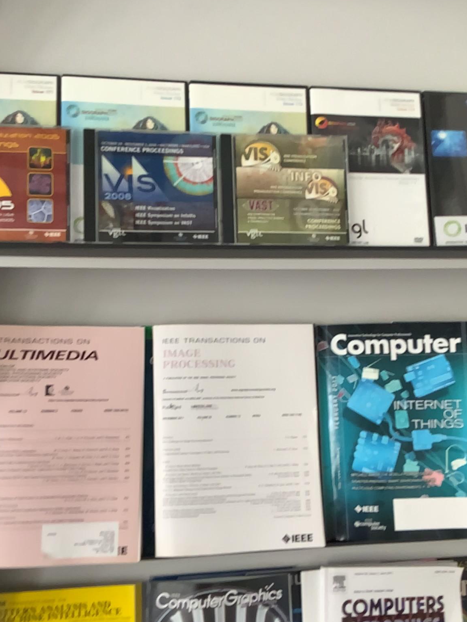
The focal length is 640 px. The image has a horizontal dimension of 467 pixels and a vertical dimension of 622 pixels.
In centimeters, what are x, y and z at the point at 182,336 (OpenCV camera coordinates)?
(-6, 3, 80)

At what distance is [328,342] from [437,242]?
0.19 meters

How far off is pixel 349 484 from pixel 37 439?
1.27 ft

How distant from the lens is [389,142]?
0.73 m

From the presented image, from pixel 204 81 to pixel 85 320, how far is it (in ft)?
1.07

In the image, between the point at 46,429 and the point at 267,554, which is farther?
the point at 267,554

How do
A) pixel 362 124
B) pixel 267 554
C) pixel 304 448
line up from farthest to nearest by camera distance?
pixel 267 554
pixel 304 448
pixel 362 124

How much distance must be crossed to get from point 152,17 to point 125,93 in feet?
0.34

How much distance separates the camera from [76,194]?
680 mm

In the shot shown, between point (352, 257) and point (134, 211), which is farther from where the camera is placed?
point (352, 257)

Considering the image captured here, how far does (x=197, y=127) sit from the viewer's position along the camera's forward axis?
71cm

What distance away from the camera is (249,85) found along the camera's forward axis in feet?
2.41

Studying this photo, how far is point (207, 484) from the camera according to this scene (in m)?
0.78

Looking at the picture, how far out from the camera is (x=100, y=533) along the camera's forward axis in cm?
75

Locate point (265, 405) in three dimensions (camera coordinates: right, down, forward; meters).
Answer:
(0.04, 0.12, 0.80)

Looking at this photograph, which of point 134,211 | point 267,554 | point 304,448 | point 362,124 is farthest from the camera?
point 267,554

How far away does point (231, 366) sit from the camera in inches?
31.6

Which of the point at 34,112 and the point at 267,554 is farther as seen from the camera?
the point at 267,554

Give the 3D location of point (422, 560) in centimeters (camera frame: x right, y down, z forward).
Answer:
(28, 37, 95)

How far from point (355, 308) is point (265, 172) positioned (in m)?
0.26

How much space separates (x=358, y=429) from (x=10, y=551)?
0.44 m

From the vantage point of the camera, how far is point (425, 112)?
75cm

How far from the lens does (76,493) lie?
2.49ft
